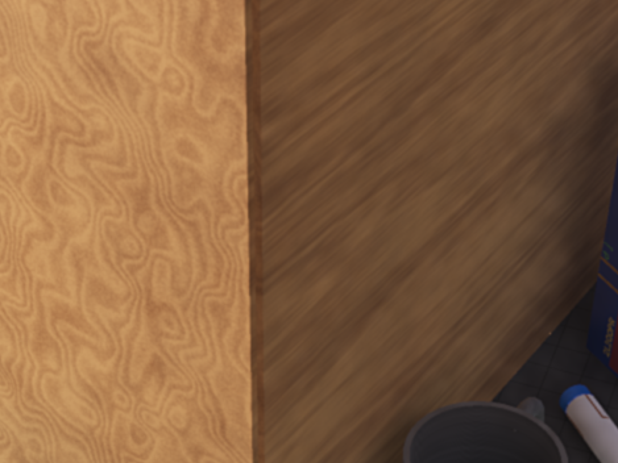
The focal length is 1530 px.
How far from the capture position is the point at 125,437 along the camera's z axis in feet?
2.327

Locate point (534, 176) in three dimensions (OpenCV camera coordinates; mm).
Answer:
(119, -29, 812)

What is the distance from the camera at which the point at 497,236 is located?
0.798 metres

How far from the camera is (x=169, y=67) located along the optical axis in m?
0.562

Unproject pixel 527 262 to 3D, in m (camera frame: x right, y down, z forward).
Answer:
(0.121, 0.017, 0.853)

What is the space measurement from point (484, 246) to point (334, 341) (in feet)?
0.468

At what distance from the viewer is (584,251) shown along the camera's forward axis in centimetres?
93.3

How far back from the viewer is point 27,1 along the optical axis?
591 mm

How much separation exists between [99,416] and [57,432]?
4.1 centimetres

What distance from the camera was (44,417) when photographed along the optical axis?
0.744 metres

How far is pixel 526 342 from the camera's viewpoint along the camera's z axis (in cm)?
90.3

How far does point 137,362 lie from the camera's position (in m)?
0.672

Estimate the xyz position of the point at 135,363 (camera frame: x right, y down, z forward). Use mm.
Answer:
(-77, 58, 674)

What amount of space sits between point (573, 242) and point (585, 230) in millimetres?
16

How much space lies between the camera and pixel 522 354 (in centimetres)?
90.5
